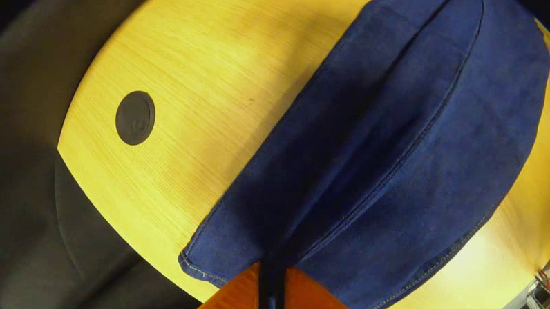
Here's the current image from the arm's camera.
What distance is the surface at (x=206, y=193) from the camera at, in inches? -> around 7.0 in
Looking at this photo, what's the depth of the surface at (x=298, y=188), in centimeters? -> around 15.1 cm
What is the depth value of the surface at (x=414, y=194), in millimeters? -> around 134 mm
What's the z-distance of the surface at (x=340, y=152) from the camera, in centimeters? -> around 14.2 cm
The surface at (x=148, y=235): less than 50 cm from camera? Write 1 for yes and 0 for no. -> 1
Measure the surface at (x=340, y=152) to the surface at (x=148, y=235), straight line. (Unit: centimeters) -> around 21.1 cm
